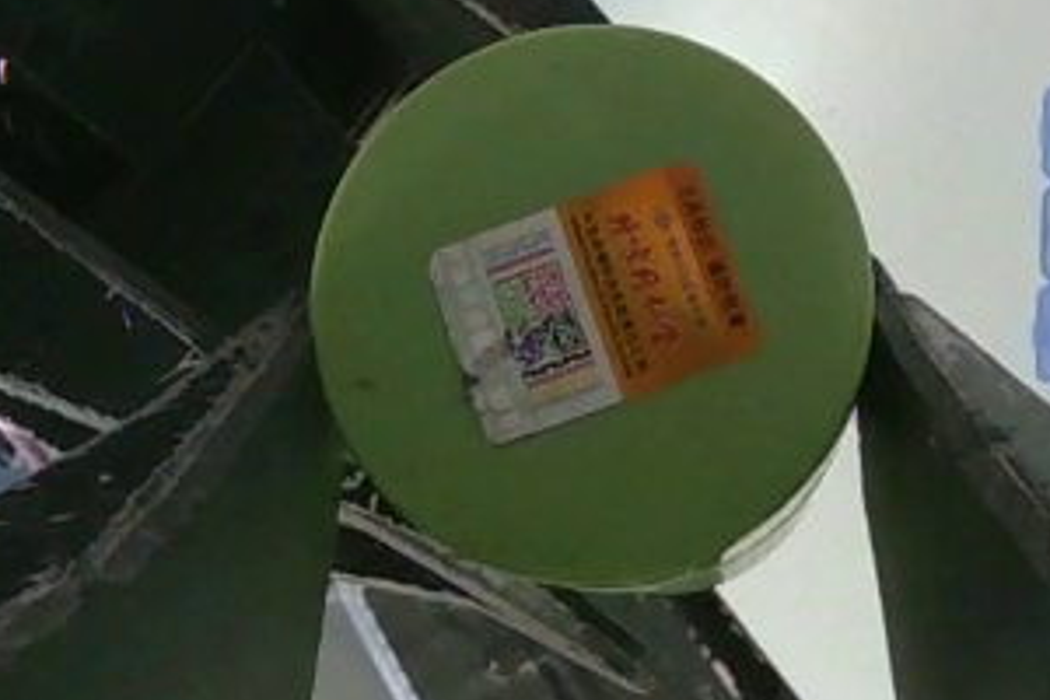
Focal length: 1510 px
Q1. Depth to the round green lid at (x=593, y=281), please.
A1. ~129 mm

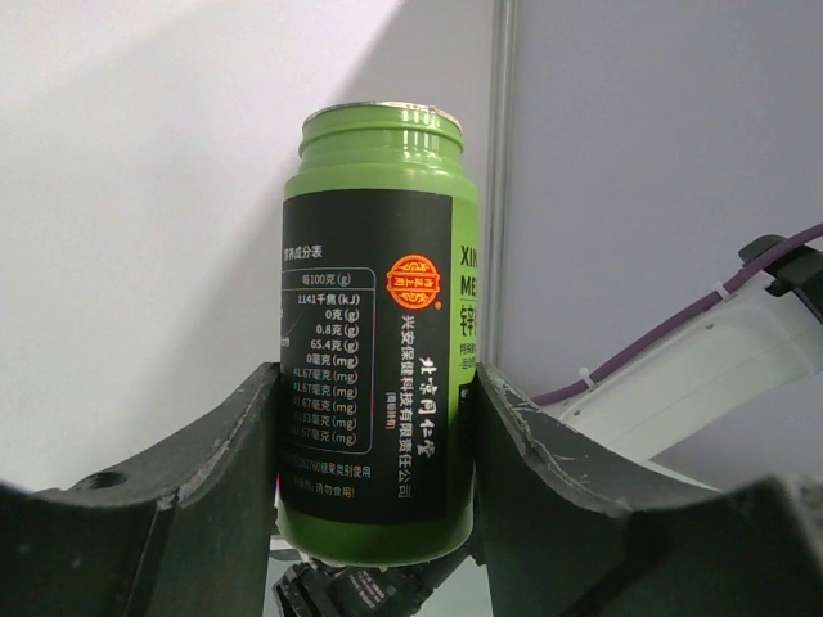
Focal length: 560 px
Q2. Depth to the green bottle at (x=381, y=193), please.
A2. ~119 mm

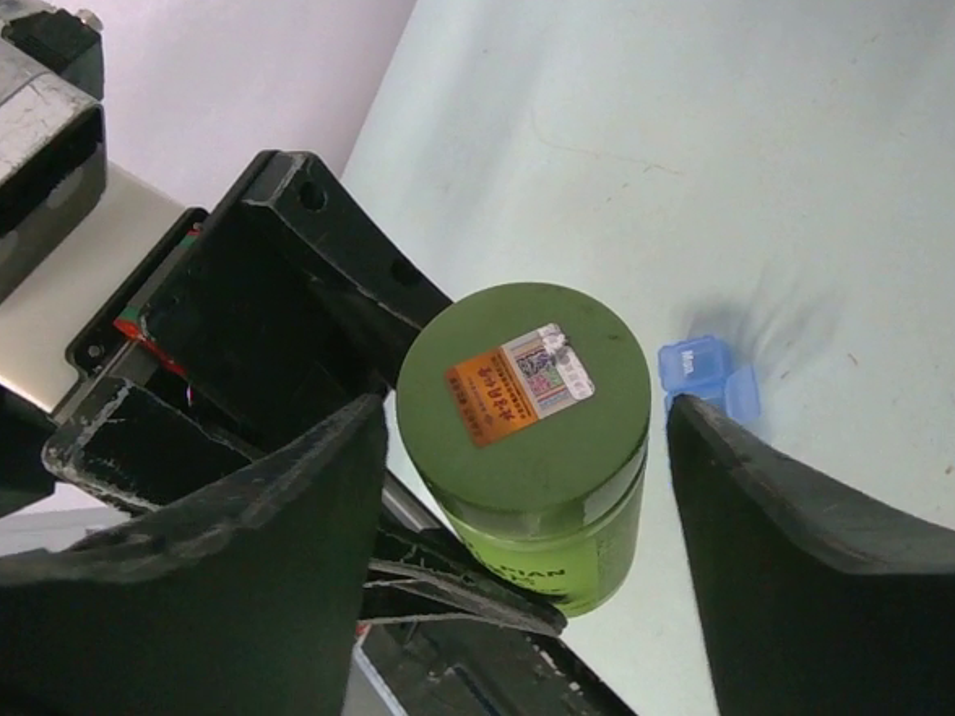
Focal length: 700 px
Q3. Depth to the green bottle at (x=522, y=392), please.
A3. ~132 mm

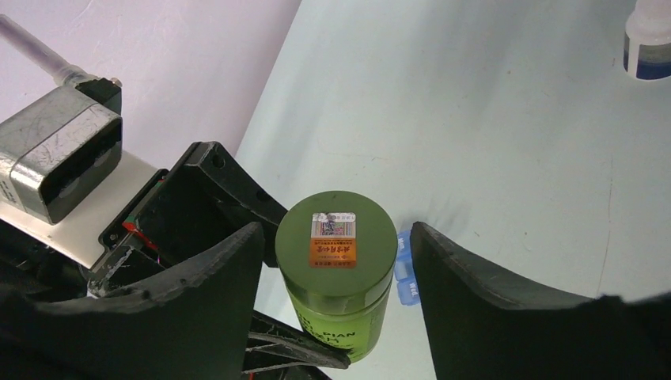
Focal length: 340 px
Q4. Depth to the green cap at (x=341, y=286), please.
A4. ~122 mm

